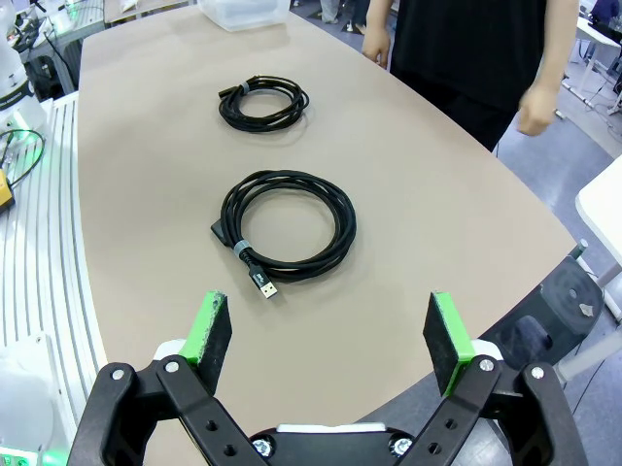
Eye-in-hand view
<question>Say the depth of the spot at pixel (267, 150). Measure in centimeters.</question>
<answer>Roughly 47.5 centimeters from the viewpoint.</answer>
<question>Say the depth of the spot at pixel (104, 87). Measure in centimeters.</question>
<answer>Roughly 58.9 centimeters from the viewpoint.</answer>
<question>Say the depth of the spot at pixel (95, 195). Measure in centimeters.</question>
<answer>Roughly 41.5 centimeters from the viewpoint.</answer>
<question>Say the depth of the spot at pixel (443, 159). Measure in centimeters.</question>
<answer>Roughly 48.9 centimeters from the viewpoint.</answer>
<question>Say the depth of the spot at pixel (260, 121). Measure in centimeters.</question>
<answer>Roughly 48.8 centimeters from the viewpoint.</answer>
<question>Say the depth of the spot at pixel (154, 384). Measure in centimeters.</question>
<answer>Roughly 9.0 centimeters from the viewpoint.</answer>
